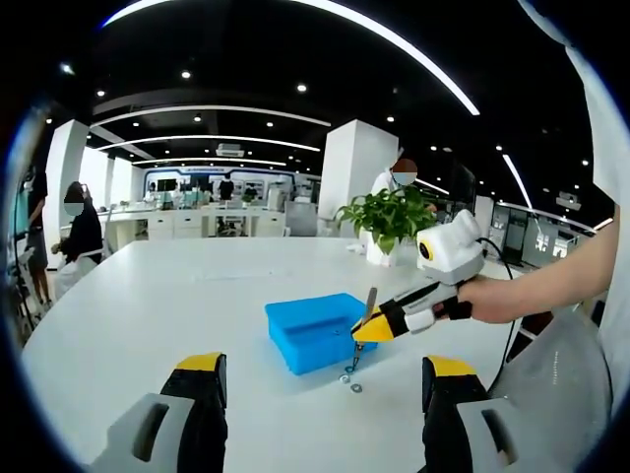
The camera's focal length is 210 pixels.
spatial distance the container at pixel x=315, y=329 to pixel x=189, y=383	31 cm
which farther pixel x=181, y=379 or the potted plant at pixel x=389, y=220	The potted plant at pixel x=389, y=220
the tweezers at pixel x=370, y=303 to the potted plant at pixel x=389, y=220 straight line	52 cm
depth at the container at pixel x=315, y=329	36 cm
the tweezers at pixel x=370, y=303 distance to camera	25 cm
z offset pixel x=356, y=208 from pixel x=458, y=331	45 cm
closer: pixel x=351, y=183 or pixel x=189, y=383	Pixel x=189, y=383
